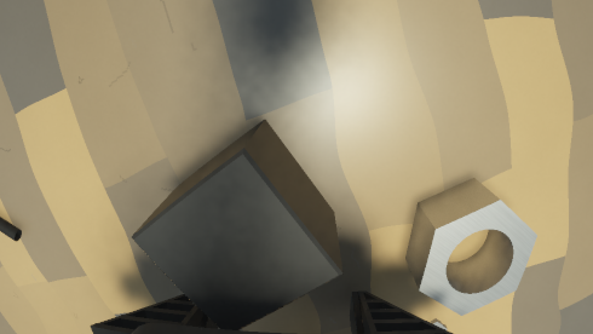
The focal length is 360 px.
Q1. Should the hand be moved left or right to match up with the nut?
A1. right

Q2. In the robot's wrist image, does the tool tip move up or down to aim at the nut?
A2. up

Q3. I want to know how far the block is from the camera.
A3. about 80 mm

